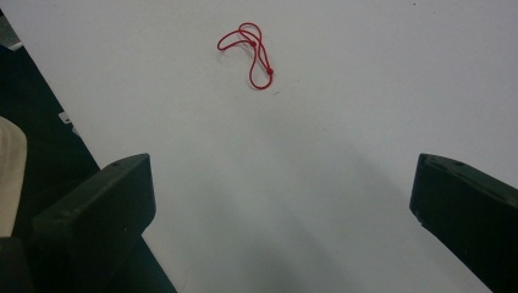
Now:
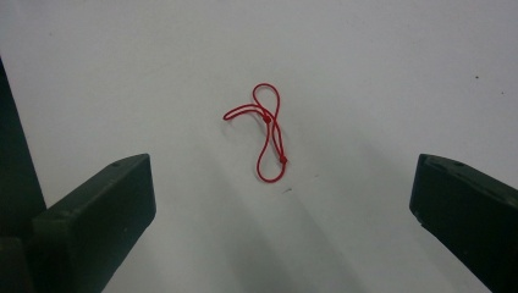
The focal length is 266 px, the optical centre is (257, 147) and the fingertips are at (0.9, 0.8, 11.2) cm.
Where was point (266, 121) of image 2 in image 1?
[253, 46]
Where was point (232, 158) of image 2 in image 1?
[228, 76]
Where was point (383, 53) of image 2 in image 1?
out of view
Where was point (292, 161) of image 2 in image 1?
[277, 73]
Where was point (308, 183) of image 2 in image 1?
[292, 86]
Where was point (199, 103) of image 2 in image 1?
[195, 41]
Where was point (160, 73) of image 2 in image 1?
[158, 25]
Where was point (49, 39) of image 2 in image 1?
[54, 10]
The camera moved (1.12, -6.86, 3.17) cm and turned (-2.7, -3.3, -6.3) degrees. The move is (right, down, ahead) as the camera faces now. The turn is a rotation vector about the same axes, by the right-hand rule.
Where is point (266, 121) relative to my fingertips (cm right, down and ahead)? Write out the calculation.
Match in image 1: (253, 46)
Lens distortion: small
Without the rotation = (253, 46) rotated by (2.7, 3.3, 6.3) degrees = (280, 32)
Shift in y = 32 - 121 = -89 px
Pixels from centre = 32 - 147 = -115 px
Depth = (focal length * move down - pixels from centre * move ahead) / shift = (266 * (-6.86) - (-115) * 3.17) / (-89) = (-1824.76 - (-364.55)) / (-89) = -1460.21 / (-89) = 16.4 cm
Right of the camera = (x - centre x) * depth / focal length = (266 - 257) * 16.4 / 266 = 0.6 cm
Down from the camera = (y - centre y) * depth / focal length = (121 - 147) * 16.4 / 266 = -1.6 cm
From the fingertips = (right, down, depth) - fingertips = (0.6, -1.6, 16.4) - (0.9, 0.8, 11.2) = (-0.3, -2.4, 5.2) cm
Is that point where the fingertips would close? no
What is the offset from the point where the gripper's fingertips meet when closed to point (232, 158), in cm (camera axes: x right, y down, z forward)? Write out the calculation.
Match in image 1: (228, 76)
Lens distortion: small
Without the rotation = (228, 76) rotated by (2.7, 3.3, 6.3) degrees = (252, 61)
Shift in y = 61 - 158 = -97 px
Pixels from centre = 61 - 147 = -86 px
Depth = (focal length * move down - pixels from centre * move ahead) / shift = (266 * (-6.86) - (-86) * 3.17) / (-97) = (-1824.76 - (-272.62)) / (-97) = -1552.14 / (-97) = 16.0 cm
Right of the camera = (x - centre x) * depth / focal length = (232 - 257) * 16.0 / 266 = -1.5 cm
Down from the camera = (y - centre y) * depth / focal length = (158 - 147) * 16.0 / 266 = 0.7 cm
From the fingertips = (right, down, depth) - fingertips = (-1.5, 0.7, 16.0) - (0.9, 0.8, 11.2) = (-2.4, -0.1, 4.8) cm
Is that point where the fingertips would close? no
